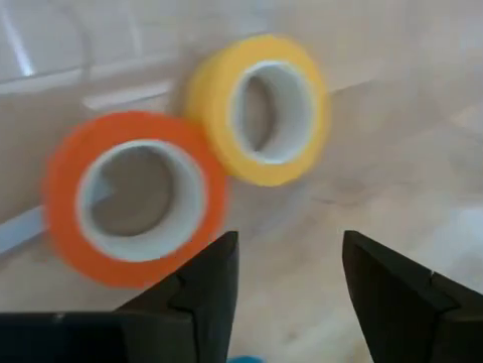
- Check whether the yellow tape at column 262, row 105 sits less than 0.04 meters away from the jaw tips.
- No
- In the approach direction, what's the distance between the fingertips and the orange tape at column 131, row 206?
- About 2.8 centimeters.
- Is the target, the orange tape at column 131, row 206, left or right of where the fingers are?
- My answer: left.
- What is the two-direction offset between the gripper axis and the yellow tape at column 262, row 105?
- Move 0.9 centimeters to the left and 3.7 centimeters up.
